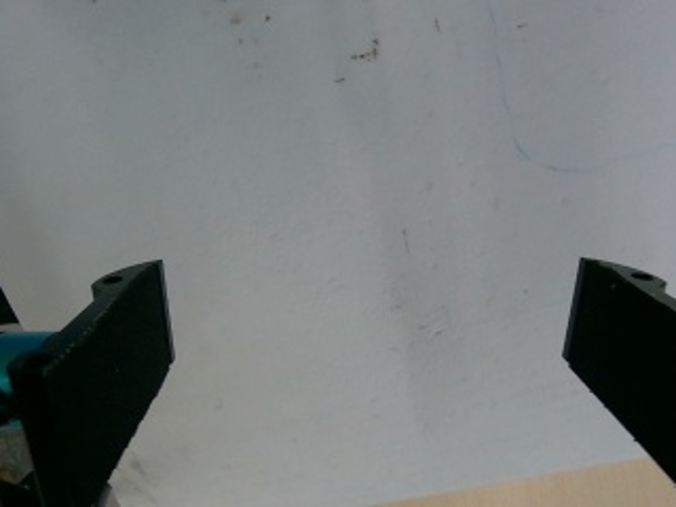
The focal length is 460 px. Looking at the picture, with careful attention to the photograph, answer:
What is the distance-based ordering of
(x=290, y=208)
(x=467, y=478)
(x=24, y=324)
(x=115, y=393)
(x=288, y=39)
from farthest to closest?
(x=467, y=478)
(x=24, y=324)
(x=290, y=208)
(x=288, y=39)
(x=115, y=393)

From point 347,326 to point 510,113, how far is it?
143mm

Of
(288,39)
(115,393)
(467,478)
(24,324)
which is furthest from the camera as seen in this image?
(467,478)

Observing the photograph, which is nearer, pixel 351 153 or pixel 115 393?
pixel 115 393

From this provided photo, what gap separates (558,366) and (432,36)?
0.655ft

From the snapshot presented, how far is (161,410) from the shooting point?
29.0cm

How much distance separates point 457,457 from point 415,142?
0.666 feet

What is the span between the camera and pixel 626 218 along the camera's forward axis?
24.8 cm

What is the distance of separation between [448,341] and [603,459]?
135 mm

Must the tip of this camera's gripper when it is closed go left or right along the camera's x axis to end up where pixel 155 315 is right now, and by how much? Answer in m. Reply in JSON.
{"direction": "left", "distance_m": 0.044}

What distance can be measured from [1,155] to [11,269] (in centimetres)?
6.6

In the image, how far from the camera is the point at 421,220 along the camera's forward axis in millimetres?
248

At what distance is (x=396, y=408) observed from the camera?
288 mm

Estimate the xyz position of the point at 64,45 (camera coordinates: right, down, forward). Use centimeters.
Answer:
(-13.5, -10.3, 21.9)

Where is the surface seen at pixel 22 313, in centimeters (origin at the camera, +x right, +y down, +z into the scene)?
(-19.1, 3.6, 26.8)

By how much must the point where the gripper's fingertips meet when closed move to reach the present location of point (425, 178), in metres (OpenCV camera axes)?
(0.041, -0.045, 0.128)

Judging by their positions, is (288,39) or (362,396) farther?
(362,396)

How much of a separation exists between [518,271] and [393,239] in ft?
0.235

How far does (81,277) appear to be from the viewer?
26.0cm

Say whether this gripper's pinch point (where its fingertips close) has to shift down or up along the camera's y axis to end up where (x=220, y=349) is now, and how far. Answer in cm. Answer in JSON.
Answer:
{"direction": "down", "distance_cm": 5.2}

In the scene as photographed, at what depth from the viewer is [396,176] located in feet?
0.788

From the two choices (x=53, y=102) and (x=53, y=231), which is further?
(x=53, y=231)

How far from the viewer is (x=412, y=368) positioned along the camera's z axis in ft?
0.914

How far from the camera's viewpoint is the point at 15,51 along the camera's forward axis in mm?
220

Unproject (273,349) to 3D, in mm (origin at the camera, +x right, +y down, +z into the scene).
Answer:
(-39, 58, 275)

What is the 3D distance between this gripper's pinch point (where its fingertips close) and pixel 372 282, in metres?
0.148

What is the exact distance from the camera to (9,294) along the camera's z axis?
264 millimetres
